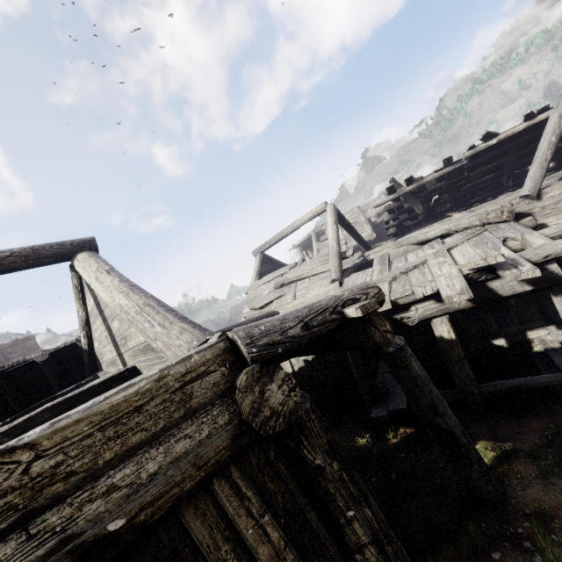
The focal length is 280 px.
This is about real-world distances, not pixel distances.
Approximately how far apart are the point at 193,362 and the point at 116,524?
0.98 metres

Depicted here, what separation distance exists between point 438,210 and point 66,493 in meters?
16.8

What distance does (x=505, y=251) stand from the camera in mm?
5867

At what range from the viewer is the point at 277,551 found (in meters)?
2.04

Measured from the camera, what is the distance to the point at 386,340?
3.97 meters

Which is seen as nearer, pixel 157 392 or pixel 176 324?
pixel 157 392

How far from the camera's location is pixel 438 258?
6910 millimetres

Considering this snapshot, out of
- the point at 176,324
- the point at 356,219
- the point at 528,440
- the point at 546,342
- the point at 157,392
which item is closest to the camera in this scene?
the point at 157,392

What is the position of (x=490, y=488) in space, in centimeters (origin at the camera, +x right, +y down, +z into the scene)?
(288, 286, 387)

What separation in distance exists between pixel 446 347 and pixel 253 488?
5961 mm

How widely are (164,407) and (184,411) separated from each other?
145mm

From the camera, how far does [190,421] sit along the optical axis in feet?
6.59

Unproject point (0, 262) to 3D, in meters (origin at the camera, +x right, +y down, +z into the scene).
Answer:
(-5.04, -0.32, 5.05)

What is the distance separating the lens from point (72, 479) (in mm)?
1604

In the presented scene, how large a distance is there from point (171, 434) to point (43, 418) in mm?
2432

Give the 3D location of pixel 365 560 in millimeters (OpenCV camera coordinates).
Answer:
(743, 2451, 2463)

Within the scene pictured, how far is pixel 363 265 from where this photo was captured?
37.8 ft

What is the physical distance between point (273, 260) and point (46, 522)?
50.0 ft

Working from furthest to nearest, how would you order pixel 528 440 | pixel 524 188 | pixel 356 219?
pixel 356 219
pixel 524 188
pixel 528 440

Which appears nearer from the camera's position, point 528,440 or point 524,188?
point 528,440

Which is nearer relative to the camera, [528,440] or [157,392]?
[157,392]

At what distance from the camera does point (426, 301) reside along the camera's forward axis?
6.50 meters

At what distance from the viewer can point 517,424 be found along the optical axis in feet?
18.1
